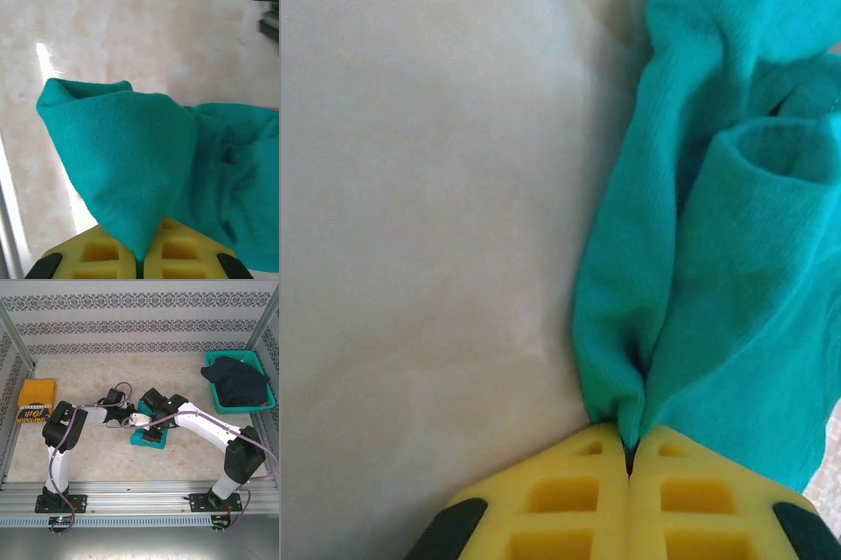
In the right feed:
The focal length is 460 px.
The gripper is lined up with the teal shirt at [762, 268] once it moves 23 mm to the right and 39 mm up.
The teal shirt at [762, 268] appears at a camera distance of 80 mm.
